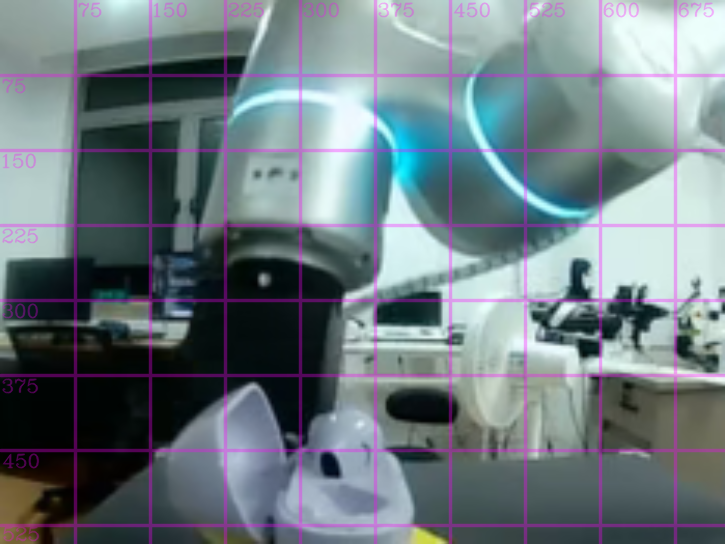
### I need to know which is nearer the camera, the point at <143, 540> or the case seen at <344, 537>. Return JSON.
{"estimate": "case seen at <344, 537>"}

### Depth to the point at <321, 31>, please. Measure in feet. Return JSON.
{"estimate_ft": 0.9}

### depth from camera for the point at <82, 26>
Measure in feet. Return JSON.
{"estimate_ft": 8.3}

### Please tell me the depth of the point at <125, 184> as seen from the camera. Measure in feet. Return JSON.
{"estimate_ft": 10.1}

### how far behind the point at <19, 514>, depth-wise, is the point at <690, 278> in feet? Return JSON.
{"estimate_ft": 2.9}

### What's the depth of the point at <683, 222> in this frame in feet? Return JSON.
{"estimate_ft": 8.8}

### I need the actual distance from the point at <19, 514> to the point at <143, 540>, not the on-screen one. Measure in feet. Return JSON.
{"estimate_ft": 6.7}

